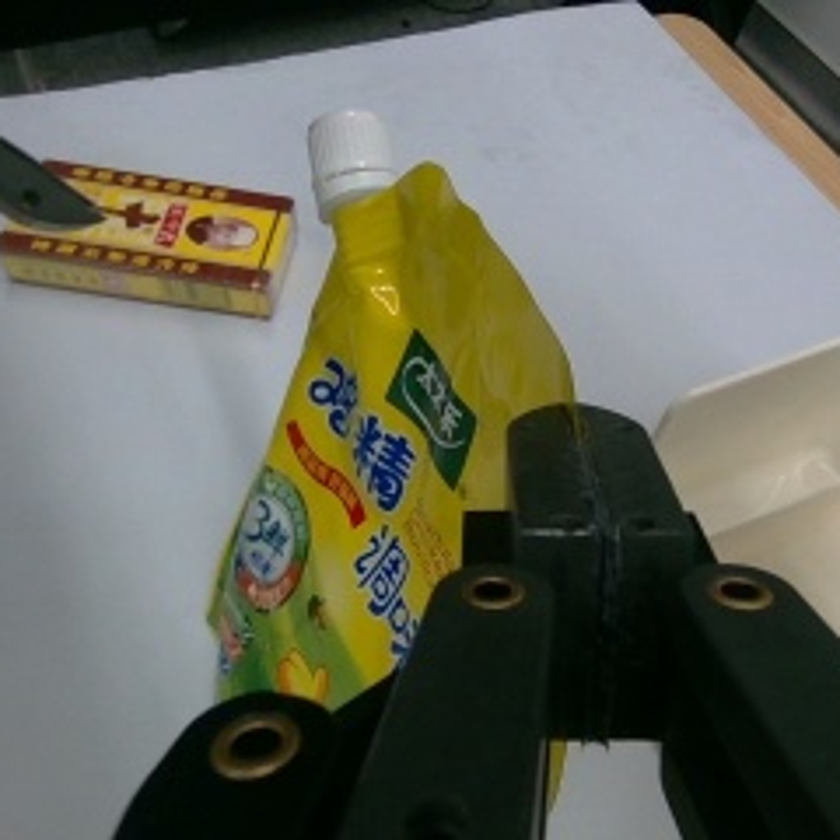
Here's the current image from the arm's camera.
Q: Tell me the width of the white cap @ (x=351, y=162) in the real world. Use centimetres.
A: 1.7
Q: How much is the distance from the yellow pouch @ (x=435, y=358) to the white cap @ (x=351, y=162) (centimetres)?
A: 4.9
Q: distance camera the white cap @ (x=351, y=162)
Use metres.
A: 0.169
